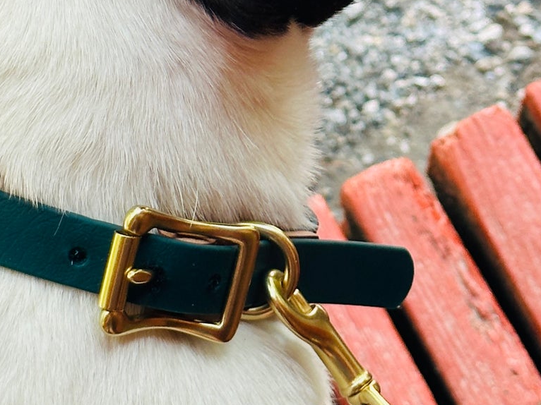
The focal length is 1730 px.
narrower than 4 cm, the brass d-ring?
yep
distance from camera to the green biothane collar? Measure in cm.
47.3
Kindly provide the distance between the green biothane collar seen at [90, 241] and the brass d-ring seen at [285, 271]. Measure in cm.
6.3
